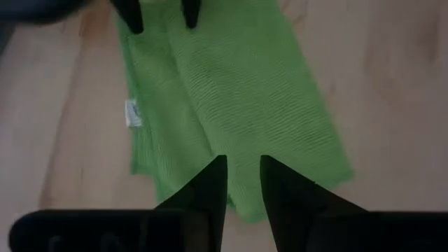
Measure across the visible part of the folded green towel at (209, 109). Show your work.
Actual size ≈ 13.2 cm
Edges: (137, 117), (322, 98)
Size in pixels = √((322 - 137)² + (117 - 98)²) = 186 px
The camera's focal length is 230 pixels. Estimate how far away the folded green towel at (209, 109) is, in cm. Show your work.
Depth = focal length × actual size / size in pixels = 230 × 13.2 / 186 = 16.3 cm
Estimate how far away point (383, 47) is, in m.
0.16
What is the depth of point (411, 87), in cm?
15.5
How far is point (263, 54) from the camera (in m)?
0.16
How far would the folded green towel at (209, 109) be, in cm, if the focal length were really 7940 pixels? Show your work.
Depth = focal length × actual size / size in pixels = 7940 × 13.2 / 186 = 563.5 cm
